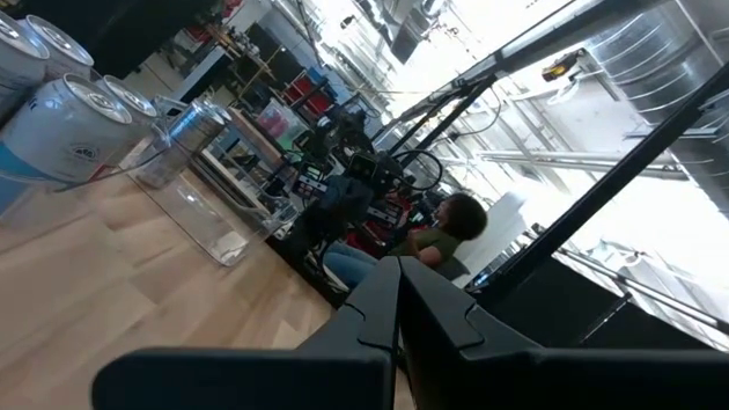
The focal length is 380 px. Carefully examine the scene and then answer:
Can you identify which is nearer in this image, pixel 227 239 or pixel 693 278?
pixel 227 239

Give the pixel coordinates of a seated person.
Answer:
(451, 229)

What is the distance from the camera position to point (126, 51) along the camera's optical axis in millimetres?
2727

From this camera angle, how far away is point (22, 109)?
0.28 m

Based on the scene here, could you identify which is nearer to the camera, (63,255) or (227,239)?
(63,255)

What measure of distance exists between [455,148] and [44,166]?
5169mm

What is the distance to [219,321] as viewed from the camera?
17.00 inches

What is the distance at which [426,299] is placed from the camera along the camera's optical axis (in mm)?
77

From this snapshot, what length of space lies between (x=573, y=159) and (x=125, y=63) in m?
4.41

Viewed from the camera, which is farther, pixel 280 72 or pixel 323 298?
pixel 280 72

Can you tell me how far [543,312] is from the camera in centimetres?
294.2

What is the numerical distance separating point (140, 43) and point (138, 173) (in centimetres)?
283.8

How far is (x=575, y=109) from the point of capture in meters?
3.73

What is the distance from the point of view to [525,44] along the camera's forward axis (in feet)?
7.88

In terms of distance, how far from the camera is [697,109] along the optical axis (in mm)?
741

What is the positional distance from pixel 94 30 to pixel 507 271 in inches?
116.57

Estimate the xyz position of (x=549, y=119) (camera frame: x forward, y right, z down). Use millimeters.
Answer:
(4279, 2121, -978)

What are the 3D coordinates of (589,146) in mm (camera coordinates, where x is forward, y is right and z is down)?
(4039, 2451, -637)
